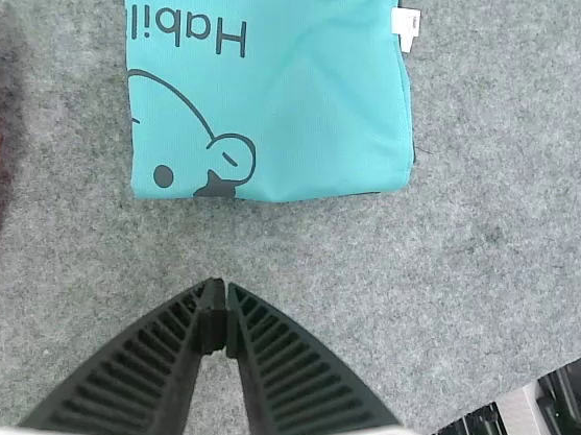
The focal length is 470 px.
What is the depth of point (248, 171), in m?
0.236
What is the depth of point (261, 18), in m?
0.253
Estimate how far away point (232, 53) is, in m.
0.250
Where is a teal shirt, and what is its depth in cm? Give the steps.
Location: (263, 82)
Edge pixels: (127, 84), (409, 84)
Span in the image = 409 - 127 = 282 px
True span: about 14.2 cm
Depth = focal length * true span / span in the image = 470 * 14.2 / 282 = 23.7 cm
